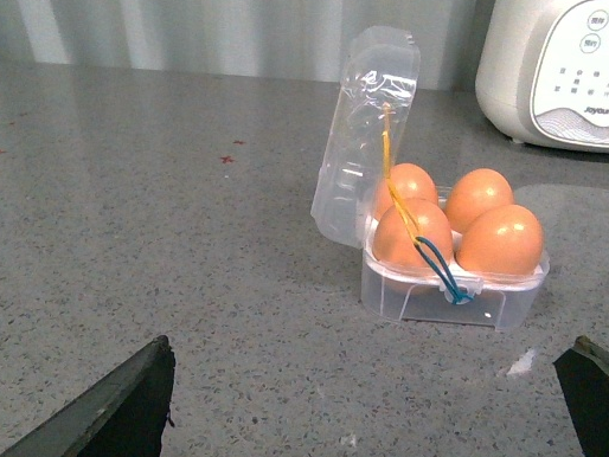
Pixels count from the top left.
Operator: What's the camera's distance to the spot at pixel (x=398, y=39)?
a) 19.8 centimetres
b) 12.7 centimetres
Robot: a)
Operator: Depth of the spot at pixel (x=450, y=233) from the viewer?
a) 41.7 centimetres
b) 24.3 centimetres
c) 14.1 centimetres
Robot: b)
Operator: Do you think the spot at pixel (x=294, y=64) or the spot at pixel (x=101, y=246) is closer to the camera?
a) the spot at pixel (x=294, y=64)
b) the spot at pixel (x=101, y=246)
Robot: b)
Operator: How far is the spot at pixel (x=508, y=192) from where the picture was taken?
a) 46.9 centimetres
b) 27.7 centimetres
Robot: b)
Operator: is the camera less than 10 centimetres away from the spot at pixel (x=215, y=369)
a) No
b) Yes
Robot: a)
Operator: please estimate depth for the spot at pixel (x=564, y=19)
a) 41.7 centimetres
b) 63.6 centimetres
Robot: a)
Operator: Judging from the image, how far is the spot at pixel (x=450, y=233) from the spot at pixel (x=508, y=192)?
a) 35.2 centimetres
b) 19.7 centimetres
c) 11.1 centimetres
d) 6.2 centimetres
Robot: d)
